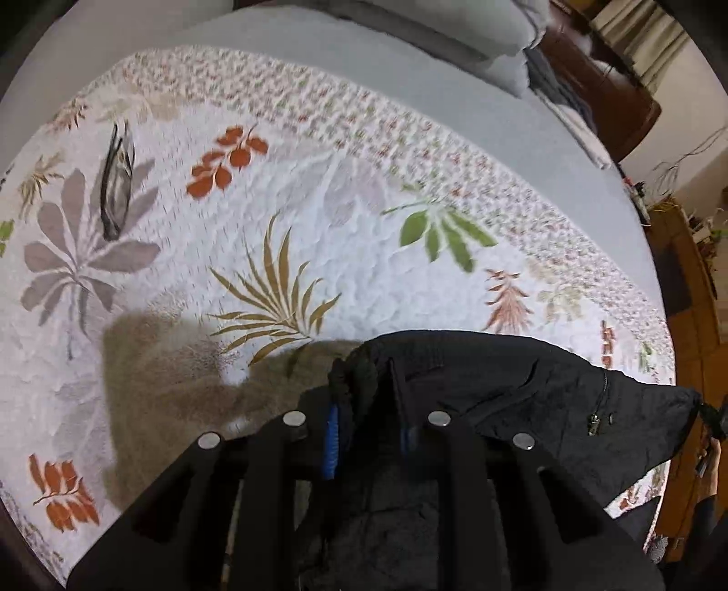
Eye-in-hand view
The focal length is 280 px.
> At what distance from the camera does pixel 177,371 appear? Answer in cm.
14.0 cm
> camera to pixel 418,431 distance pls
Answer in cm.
7.6 cm
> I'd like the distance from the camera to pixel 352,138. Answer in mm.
266 mm
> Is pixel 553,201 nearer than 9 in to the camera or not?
no
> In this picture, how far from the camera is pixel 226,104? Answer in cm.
22.1 cm
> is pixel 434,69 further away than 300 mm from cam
yes
